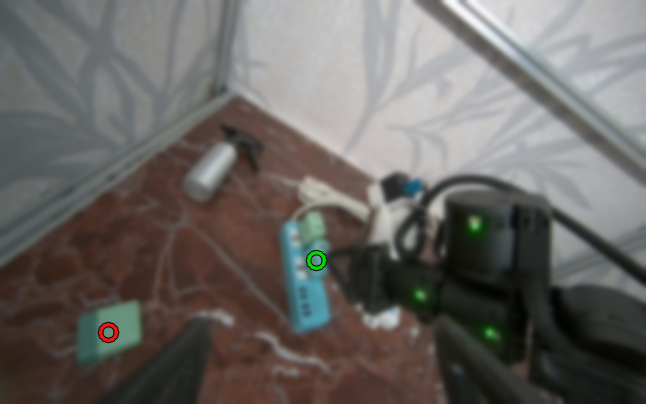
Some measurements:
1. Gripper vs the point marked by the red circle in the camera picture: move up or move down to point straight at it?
down
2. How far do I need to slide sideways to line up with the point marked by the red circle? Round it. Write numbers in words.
twenty-one centimetres to the left
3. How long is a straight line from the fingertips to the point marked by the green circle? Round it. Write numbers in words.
twenty-four centimetres
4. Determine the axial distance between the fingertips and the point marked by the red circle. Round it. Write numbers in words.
nine centimetres
